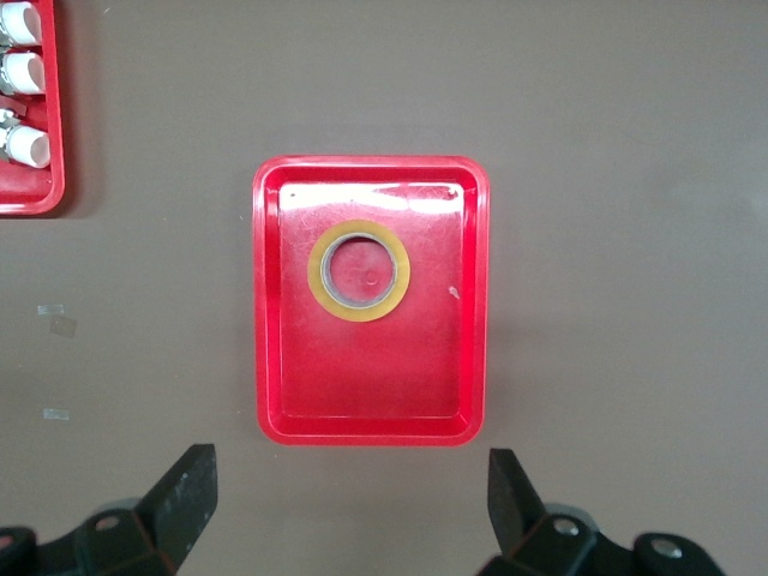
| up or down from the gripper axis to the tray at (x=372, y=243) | up |
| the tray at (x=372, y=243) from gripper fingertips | 40.4cm |
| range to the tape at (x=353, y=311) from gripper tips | 35.0cm |
